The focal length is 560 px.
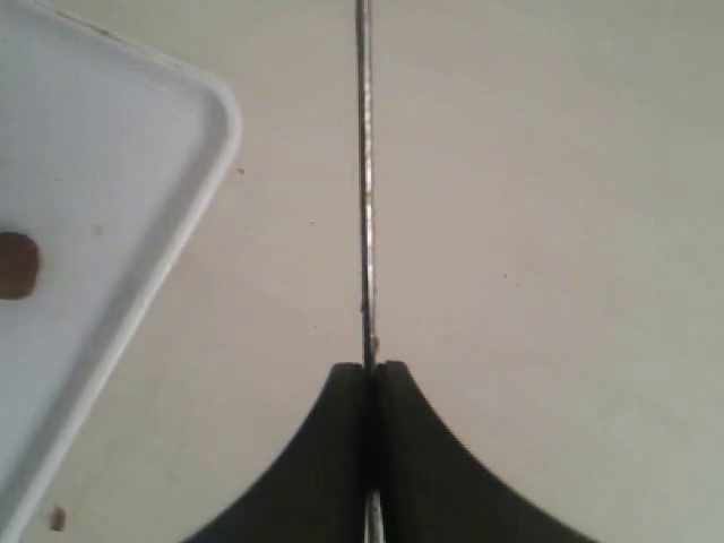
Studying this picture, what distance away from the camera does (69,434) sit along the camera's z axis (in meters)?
0.233

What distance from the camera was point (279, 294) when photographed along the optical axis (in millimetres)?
246

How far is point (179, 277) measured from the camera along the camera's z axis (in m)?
0.250

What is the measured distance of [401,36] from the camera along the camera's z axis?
0.268 metres

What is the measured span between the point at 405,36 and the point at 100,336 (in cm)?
19.6

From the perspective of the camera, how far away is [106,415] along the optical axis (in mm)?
241

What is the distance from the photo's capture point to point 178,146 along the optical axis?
261 millimetres

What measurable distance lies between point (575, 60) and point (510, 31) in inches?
1.30

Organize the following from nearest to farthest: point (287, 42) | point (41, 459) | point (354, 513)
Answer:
point (354, 513) < point (41, 459) < point (287, 42)

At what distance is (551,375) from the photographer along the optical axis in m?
0.234

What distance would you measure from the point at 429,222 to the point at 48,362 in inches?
7.01

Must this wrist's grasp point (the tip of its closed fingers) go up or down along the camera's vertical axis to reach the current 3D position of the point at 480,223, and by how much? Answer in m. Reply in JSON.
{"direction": "up", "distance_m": 0.045}

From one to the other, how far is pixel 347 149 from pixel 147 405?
143 mm

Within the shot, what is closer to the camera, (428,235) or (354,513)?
(354,513)

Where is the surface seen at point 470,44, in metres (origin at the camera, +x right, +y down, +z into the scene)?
(0.052, -0.097, 0.266)

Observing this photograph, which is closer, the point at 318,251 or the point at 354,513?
the point at 354,513

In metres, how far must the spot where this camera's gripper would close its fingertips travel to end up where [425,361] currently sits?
0.122

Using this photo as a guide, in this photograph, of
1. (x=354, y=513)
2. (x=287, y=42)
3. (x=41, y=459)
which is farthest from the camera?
(x=287, y=42)

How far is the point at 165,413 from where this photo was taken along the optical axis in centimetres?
24.0

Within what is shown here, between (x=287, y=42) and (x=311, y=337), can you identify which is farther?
(x=287, y=42)

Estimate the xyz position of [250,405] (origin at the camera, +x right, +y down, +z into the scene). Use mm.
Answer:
(-47, 67, 239)

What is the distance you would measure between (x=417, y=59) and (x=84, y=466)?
23.4 cm

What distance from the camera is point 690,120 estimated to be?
0.825 feet

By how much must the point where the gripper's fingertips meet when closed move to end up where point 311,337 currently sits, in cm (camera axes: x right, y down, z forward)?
(-2.3, 0.5, 12.2)

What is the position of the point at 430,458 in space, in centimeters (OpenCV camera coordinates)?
(1.0, 3.0, 8.0)

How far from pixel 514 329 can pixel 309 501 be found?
18.4 centimetres

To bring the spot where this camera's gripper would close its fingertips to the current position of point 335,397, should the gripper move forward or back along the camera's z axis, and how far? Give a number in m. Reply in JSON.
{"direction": "back", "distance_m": 0.021}
